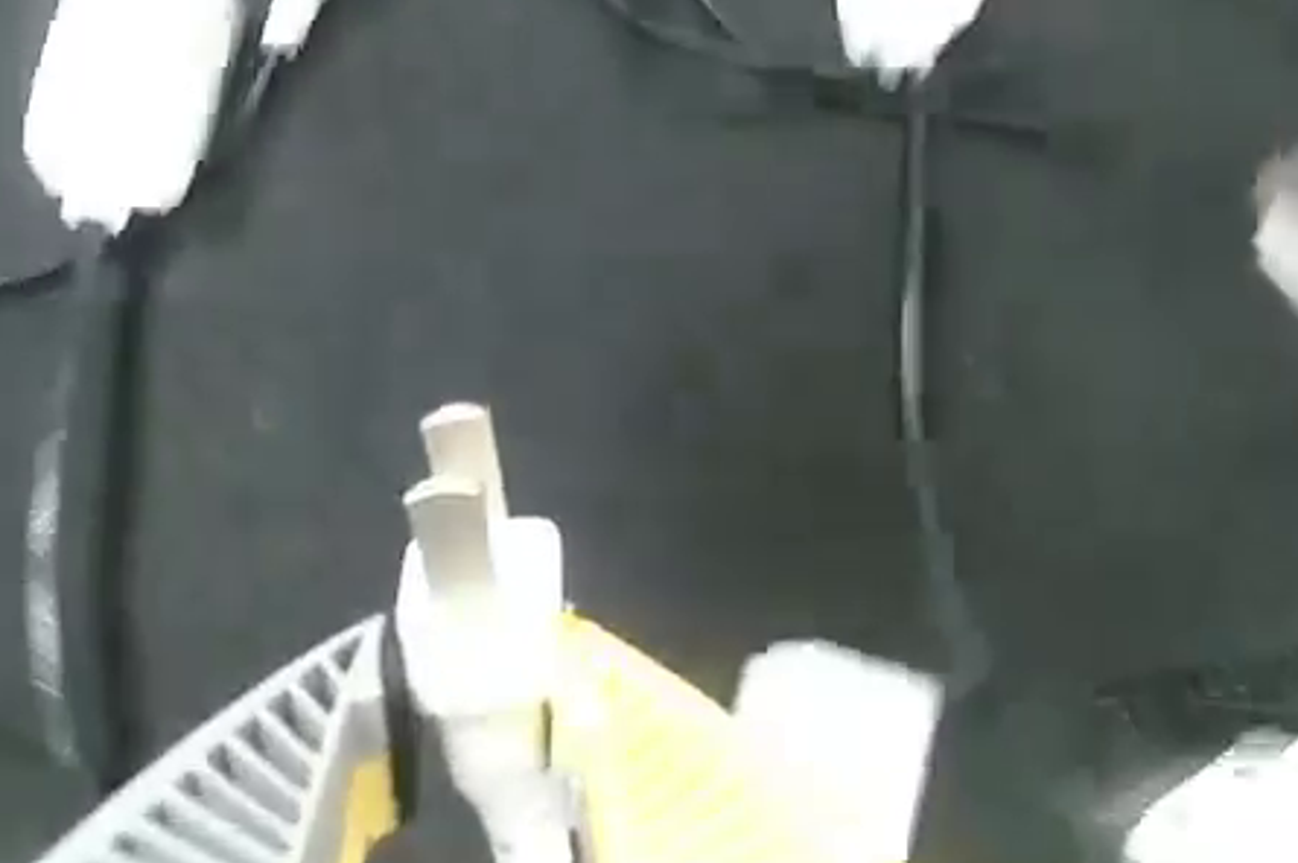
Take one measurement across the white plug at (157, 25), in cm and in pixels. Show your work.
Actual size ≈ 3.5 cm
Endpoints: (58, 12), (237, 37)
Size in pixels = √((237 − 58)² + (37 − 12)²) = 181 px
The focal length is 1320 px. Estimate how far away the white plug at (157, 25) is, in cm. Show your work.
Depth = focal length × actual size ÷ size in pixels = 1320 × 3.5 ÷ 181 = 25.5 cm
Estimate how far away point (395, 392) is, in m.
0.261
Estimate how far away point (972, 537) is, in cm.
26.6
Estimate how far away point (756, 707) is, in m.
0.250
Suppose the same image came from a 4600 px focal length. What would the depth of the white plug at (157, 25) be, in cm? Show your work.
Depth = focal length × actual size ÷ size in pixels = 4600 × 3.5 ÷ 181 = 89.0 cm
